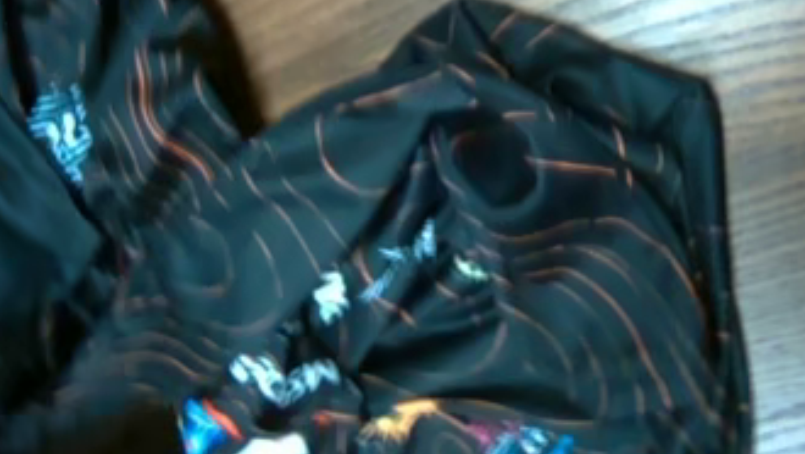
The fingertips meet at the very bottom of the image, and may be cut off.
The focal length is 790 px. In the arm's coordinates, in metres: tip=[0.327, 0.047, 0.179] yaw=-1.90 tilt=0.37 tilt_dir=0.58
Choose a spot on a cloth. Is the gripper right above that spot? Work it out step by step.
Cloth: at (403, 281)
Spot straight below the gripper: (671, 149)
Offset right in the image ~ -0.093 m
Offset up in the image ~ -0.054 m
Image right, in the arm's axes = (cos(yaw), sin(yaw)) = (cos(-1.90), sin(-1.90)) = (-0.323, -0.946)
Image up, in the arm's axes = (-sin(yaw), cos(yaw)) = (0.946, -0.323)
Move = offset right * image right + offset up * image up = -0.093 * (-0.323, -0.946) + (-0.054) * (0.946, -0.323) = (-0.021, 0.105) m
Target = tip + move = (0.327, 0.047) + (-0.021, 0.105) = (0.306, 0.152) m
Length of the move = sqrt((-0.021)**2 + 0.105**2) = 0.107 m
Lined up (within 0.02 m)? 0.107 >= 0.02, so no
